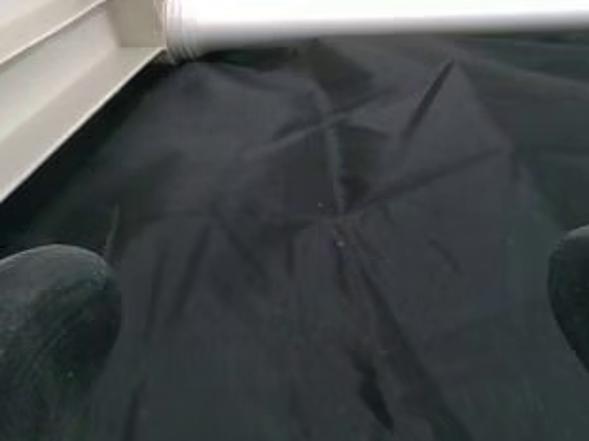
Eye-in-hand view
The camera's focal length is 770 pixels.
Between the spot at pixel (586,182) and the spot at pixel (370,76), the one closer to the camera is the spot at pixel (586,182).
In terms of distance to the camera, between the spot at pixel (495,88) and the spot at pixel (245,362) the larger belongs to the spot at pixel (495,88).
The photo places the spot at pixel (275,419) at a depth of 0.20 m.
